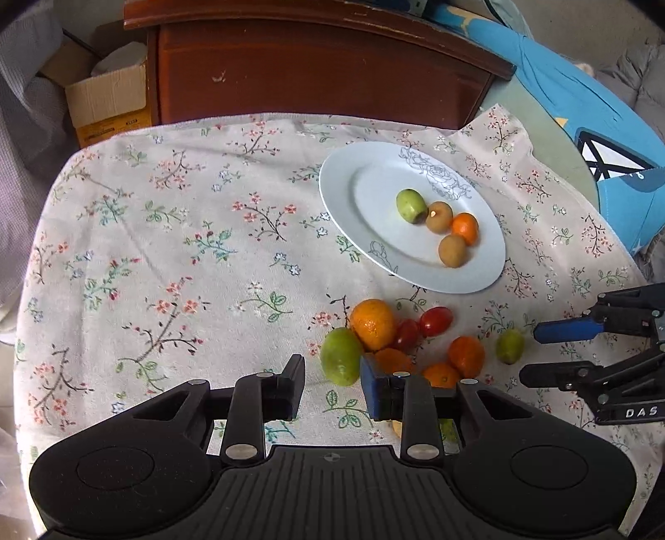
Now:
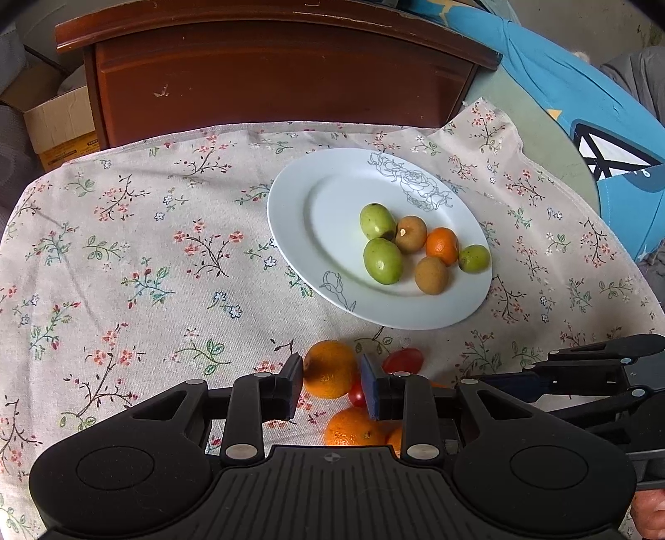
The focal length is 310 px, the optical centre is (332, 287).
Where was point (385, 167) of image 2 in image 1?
[413, 161]
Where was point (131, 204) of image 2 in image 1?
[187, 176]
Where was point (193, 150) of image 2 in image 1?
[243, 133]
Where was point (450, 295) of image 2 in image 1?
[471, 270]
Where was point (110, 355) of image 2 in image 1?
[174, 305]
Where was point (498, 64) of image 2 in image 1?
[512, 75]
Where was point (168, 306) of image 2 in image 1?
[231, 263]
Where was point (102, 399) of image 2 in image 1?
[165, 344]
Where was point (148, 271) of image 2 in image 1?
[210, 233]
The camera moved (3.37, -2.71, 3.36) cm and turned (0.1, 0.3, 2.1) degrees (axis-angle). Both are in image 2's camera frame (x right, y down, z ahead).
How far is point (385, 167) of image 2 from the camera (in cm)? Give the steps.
In image 1: (413, 161)
Lens distortion: too large to triangulate
Estimated depth ≈ 30.3 cm
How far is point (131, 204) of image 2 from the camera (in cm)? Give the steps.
In image 1: (187, 176)
Lens distortion: too large to triangulate
Estimated depth ≈ 22.3 cm
